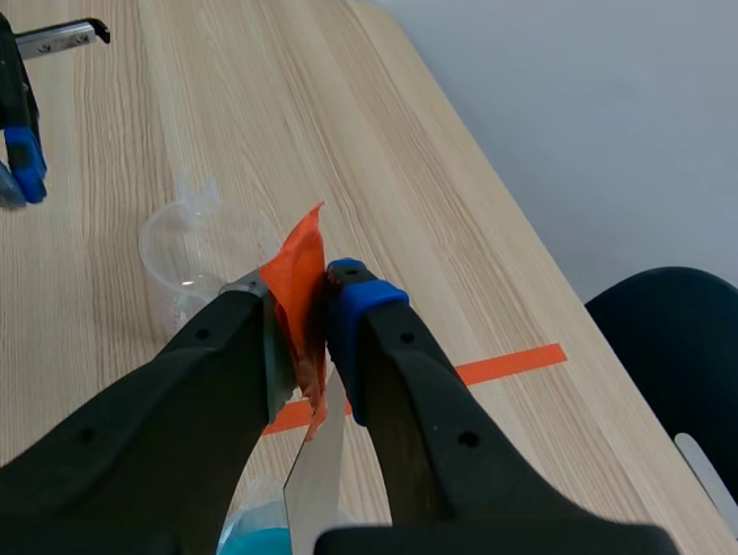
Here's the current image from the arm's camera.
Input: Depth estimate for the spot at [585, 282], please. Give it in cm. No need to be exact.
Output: 114cm.
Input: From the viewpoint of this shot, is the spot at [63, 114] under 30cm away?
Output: No.
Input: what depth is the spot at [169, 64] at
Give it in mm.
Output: 599mm.
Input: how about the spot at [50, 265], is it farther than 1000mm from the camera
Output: No.
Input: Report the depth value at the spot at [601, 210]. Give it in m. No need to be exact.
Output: 0.99m.
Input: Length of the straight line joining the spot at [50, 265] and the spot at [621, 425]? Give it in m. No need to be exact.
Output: 0.52m.
